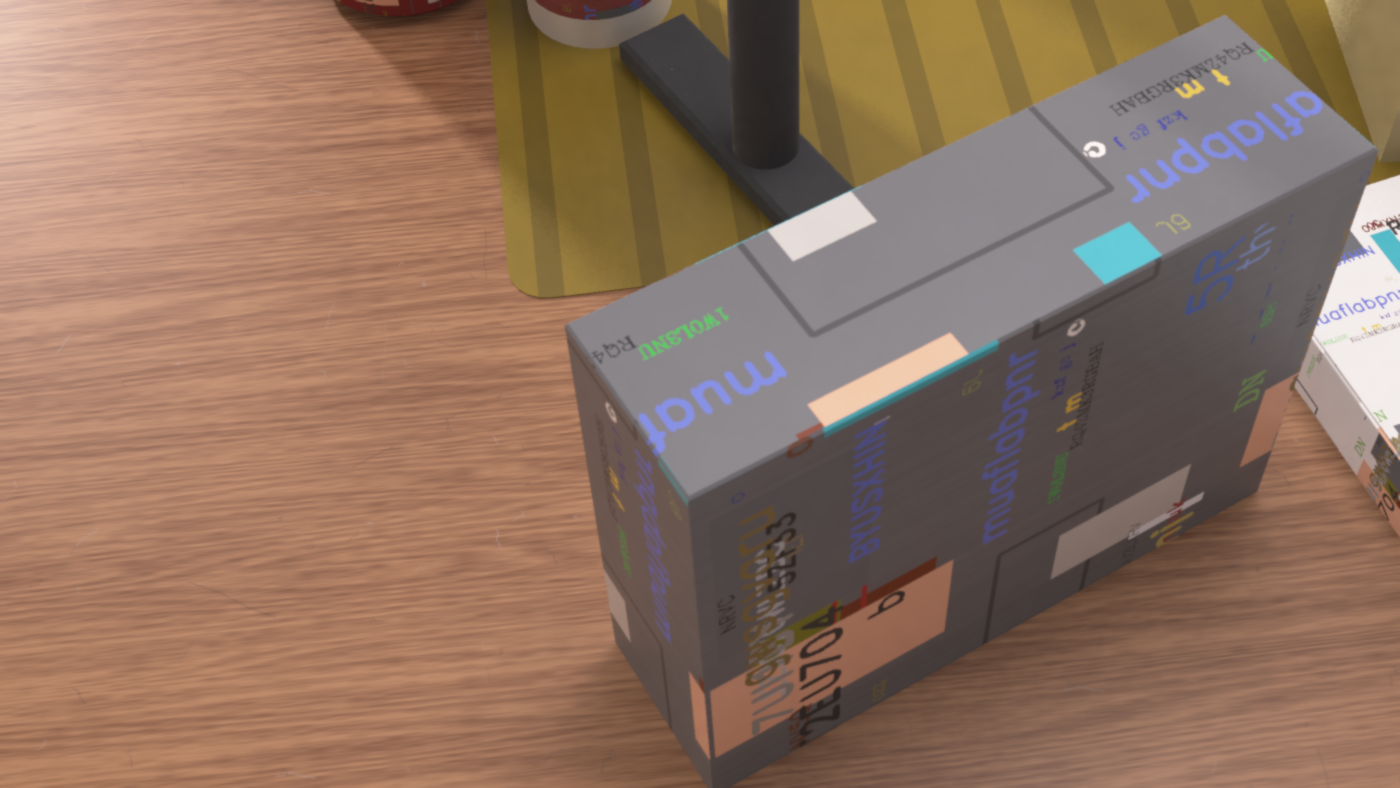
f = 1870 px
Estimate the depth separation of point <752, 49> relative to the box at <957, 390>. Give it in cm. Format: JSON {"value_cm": 18.4}
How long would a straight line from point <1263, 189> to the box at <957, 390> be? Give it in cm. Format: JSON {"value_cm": 9.6}
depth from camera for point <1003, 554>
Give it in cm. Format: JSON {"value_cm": 53.6}
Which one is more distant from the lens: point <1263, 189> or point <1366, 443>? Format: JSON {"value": "point <1366, 443>"}
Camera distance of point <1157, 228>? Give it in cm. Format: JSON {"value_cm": 46.5}
